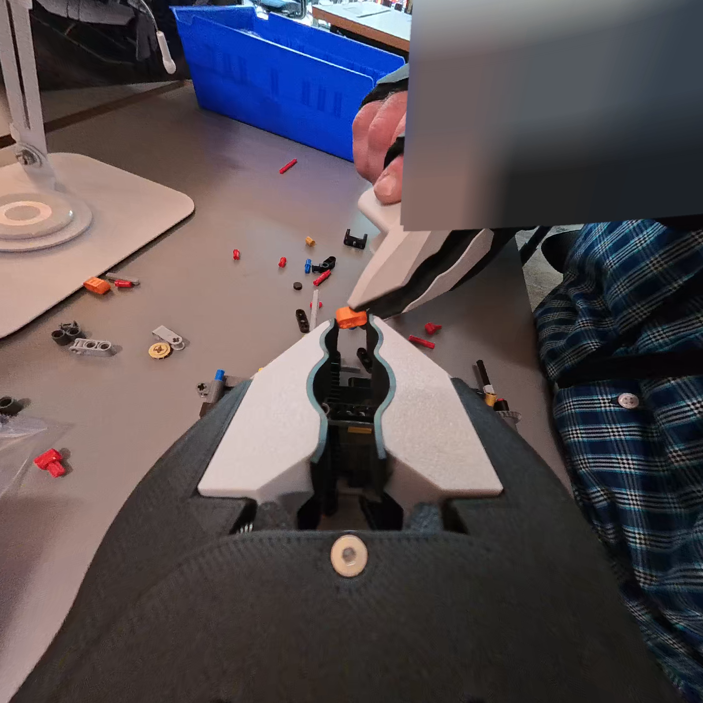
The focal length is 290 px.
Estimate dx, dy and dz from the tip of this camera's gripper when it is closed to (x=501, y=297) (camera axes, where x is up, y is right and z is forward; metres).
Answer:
(0.044, 0.165, 0.173)

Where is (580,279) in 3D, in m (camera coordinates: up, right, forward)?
(0.064, 0.203, 0.262)

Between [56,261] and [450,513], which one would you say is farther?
[56,261]

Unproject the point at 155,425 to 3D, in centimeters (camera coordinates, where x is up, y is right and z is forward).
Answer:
(-4.4, -11.7, 17.7)

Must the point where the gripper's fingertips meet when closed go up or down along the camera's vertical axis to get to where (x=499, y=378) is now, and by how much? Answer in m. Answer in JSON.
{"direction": "down", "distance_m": 0.039}

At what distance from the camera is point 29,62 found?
0.220m

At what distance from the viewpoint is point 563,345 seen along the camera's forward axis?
0.808ft

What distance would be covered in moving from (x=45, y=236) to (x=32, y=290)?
2.25 inches

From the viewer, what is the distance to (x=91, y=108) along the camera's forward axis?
39.1 centimetres

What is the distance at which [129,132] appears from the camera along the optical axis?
0.374m

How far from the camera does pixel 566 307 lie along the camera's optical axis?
271mm

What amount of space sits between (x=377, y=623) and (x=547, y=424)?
247 mm

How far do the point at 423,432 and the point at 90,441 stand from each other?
0.189 meters

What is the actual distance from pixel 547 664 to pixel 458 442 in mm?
39

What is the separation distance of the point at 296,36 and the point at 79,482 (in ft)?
2.332

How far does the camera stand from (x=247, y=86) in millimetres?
417

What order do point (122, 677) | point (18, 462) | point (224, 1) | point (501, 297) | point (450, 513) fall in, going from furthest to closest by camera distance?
1. point (224, 1)
2. point (501, 297)
3. point (18, 462)
4. point (450, 513)
5. point (122, 677)

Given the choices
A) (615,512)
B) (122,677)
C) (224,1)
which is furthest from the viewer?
(224,1)

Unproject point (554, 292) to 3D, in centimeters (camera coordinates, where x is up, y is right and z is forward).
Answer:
(6.2, 21.1, 30.6)

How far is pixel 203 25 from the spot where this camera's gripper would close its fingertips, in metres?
0.495

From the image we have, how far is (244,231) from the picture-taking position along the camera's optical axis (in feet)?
0.993

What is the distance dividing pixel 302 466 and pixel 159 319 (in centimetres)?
20.8

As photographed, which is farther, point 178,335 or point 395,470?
point 178,335

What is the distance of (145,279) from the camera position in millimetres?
240

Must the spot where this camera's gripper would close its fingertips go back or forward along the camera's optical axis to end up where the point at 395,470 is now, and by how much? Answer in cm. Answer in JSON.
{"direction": "back", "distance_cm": 8.4}

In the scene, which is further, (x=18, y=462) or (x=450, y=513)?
(x=18, y=462)

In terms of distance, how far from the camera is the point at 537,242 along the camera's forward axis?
0.758 meters
